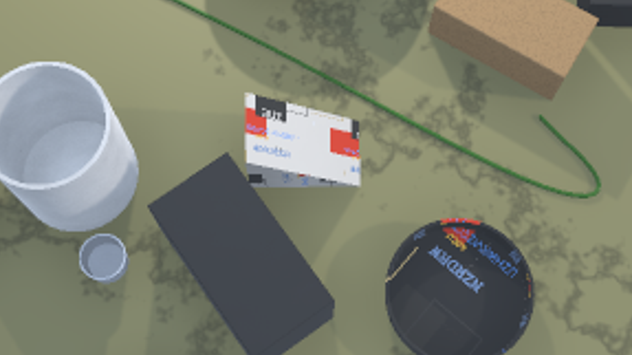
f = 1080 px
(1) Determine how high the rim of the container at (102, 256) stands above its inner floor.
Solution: 1.8 centimetres
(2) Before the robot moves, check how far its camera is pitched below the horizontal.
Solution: 74°
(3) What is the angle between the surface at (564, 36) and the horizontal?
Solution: 0°
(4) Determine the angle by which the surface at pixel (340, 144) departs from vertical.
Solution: 52°
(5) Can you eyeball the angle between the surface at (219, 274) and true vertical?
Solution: 90°
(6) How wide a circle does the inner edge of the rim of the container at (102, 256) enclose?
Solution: 3.0 centimetres
